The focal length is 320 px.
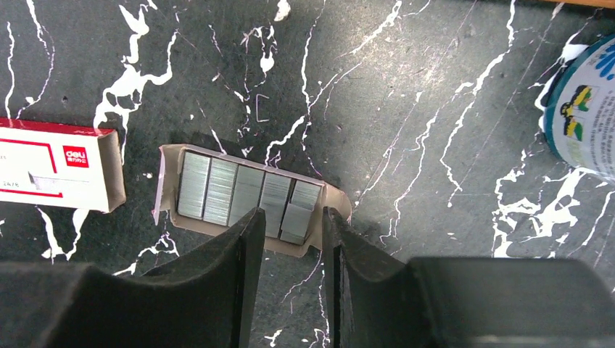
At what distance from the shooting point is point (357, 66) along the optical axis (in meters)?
0.137

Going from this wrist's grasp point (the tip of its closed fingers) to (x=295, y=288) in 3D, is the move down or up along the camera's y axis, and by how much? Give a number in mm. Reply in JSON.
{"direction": "down", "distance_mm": 47}

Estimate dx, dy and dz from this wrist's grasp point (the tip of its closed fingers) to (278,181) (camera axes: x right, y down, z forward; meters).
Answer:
(-0.006, -0.016, 0.001)

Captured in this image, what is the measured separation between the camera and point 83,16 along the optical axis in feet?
0.428

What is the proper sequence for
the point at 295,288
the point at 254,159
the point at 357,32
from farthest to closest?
the point at 295,288, the point at 254,159, the point at 357,32

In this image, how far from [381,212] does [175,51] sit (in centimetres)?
12.3

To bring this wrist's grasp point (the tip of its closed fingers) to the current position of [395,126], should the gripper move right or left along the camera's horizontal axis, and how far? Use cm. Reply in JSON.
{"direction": "right", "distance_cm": 4.9}

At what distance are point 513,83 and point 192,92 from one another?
144 millimetres

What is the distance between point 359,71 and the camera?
13.7 centimetres

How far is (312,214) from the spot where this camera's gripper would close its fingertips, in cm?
1.2

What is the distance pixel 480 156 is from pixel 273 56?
10.8 centimetres

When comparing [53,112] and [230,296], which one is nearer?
[230,296]

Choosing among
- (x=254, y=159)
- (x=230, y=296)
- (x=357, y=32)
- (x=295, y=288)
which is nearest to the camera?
(x=230, y=296)

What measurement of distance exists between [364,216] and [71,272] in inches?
5.61

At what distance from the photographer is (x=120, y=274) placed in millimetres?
181

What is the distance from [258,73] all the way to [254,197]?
0.190 feet

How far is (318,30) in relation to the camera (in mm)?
131

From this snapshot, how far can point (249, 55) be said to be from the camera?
5.33 inches

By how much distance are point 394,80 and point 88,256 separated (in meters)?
0.189

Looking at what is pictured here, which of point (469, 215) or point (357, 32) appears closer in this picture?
point (357, 32)

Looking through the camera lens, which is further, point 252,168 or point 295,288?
point 295,288

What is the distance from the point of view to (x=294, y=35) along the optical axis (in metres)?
0.132

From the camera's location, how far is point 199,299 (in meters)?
0.061

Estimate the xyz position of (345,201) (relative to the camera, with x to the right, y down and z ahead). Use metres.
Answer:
(0.019, 0.013, 0.161)

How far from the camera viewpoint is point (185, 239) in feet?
0.563

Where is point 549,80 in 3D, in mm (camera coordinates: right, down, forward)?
(107, -43, 138)

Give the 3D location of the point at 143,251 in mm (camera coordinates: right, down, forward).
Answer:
(-92, 41, 175)
